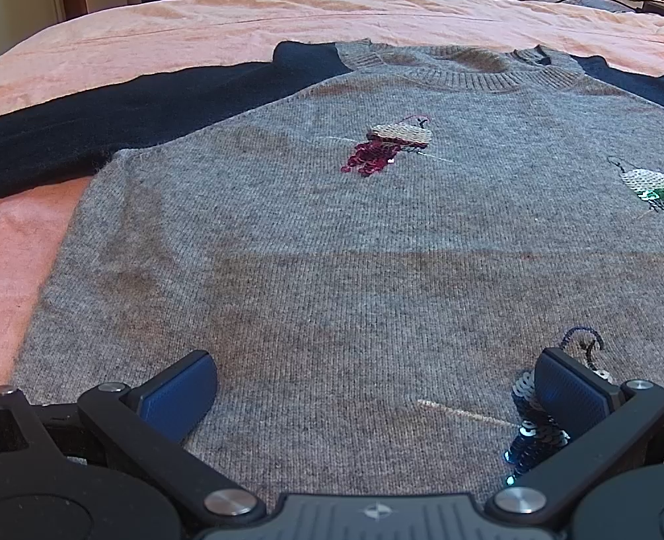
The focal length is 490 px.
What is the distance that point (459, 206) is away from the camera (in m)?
0.207

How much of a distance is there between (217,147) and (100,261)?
99mm

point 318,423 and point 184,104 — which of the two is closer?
point 318,423

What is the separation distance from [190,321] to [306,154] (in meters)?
0.118

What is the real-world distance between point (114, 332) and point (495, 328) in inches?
5.11

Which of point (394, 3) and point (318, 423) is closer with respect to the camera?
point (318, 423)

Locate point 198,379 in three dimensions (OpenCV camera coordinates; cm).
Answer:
(-3.6, 3.0, 12.9)

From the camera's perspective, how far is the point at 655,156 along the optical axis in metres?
0.243

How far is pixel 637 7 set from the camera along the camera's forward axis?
0.764 metres

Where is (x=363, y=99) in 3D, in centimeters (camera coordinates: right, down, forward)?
(1.9, -10.8, 30.0)

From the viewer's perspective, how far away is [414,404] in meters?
0.137

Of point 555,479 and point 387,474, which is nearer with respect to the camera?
point 555,479

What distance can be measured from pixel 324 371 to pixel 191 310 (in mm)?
53

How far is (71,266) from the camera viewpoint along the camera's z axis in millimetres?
181

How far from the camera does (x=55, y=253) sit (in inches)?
7.67

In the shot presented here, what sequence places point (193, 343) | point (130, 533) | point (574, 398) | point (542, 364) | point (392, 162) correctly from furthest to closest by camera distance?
point (392, 162) > point (193, 343) > point (542, 364) > point (574, 398) > point (130, 533)

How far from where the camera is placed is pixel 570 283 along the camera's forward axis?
17.0 centimetres

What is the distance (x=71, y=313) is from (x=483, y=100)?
0.267 m

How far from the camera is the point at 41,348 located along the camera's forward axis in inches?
5.99

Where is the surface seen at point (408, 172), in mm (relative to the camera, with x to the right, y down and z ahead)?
(36, -47, 231)

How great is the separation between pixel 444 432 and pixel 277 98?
24.0 centimetres

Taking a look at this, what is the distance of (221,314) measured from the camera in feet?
0.545

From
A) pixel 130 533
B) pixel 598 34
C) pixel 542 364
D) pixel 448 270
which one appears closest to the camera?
pixel 130 533
